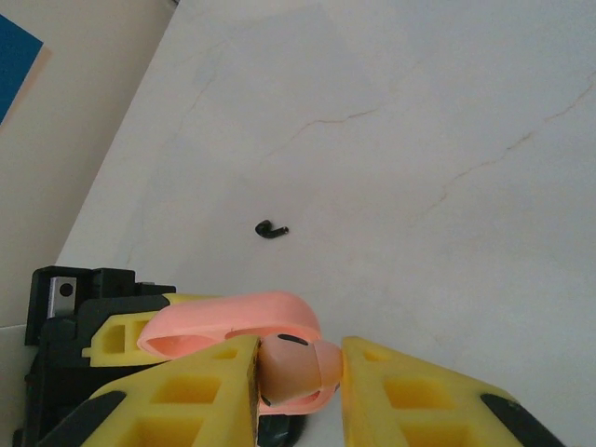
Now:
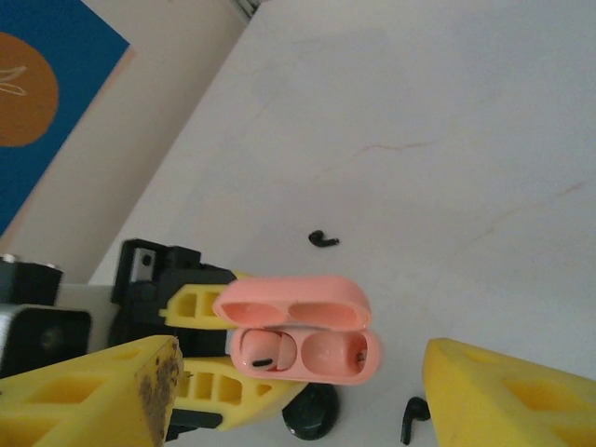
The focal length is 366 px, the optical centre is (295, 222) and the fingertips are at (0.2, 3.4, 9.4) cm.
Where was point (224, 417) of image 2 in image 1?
out of view
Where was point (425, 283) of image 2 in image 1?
[383, 262]
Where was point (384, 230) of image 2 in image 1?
[334, 211]
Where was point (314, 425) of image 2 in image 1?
[281, 433]
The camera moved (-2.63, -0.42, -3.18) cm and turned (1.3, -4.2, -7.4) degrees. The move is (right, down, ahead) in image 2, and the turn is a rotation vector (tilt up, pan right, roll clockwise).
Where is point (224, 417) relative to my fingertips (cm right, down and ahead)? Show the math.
Same point in image 1: out of view, so can't triangulate
Depth by eye ≈ 14.8 cm
Right of the camera = (x - centre x) * depth / focal length = (224 - 295) * 14.8 / 366 = -2.9 cm
Down from the camera = (y - centre y) * depth / focal length = (417 - 222) * 14.8 / 366 = 7.9 cm
From the fingertips = (right, down, depth) - fingertips = (-2.9, 7.9, 14.8) - (0.2, 3.4, 9.4) = (-3.1, 4.5, 5.4) cm
Between the fingers? no
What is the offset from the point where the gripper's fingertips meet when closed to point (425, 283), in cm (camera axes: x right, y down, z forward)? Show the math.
Same point in image 1: (383, 262)
Lens distortion: small, but the point shifts too little to triangulate reliably
Depth by eye ≈ 29.3 cm
Right of the camera = (x - centre x) * depth / focal length = (425 - 295) * 29.3 / 366 = 10.4 cm
Down from the camera = (y - centre y) * depth / focal length = (283 - 222) * 29.3 / 366 = 4.9 cm
From the fingertips = (right, down, depth) - fingertips = (10.4, 4.9, 29.3) - (0.2, 3.4, 9.4) = (10.2, 1.5, 19.9) cm
Between the fingers? no
